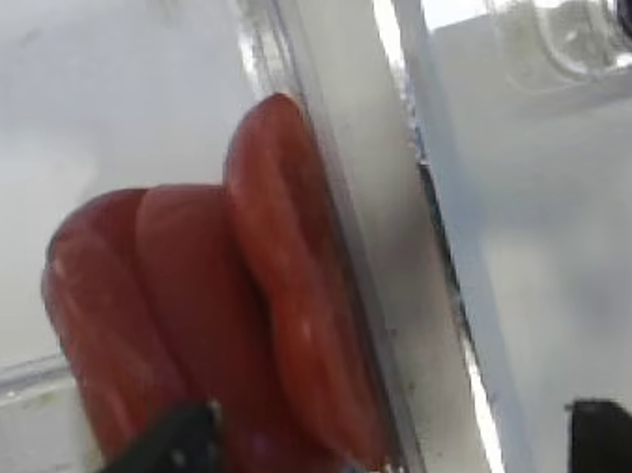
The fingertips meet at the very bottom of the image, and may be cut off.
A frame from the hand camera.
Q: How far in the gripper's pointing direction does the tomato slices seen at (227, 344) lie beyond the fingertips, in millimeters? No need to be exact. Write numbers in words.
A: forty-eight millimetres
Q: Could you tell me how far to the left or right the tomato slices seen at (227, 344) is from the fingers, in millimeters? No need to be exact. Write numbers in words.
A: left thirty millimetres
